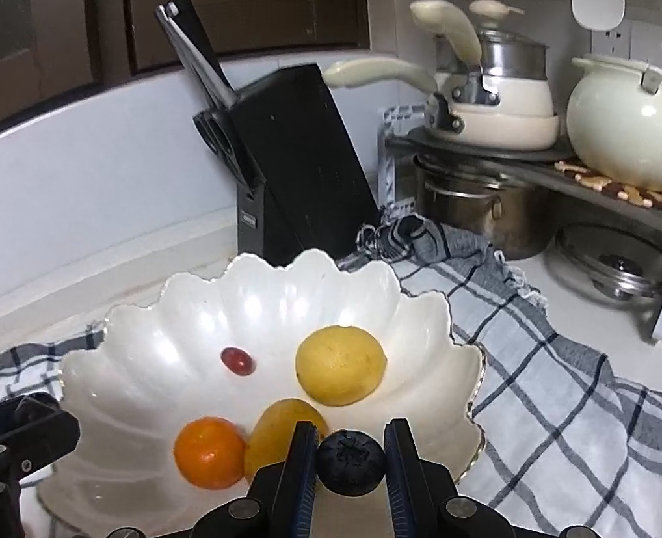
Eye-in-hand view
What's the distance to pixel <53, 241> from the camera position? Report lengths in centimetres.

40.8 centimetres

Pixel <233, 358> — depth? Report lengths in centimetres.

30.8 centimetres

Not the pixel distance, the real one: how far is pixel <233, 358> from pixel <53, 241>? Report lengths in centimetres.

30.4 centimetres

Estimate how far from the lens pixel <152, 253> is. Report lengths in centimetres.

47.0 centimetres

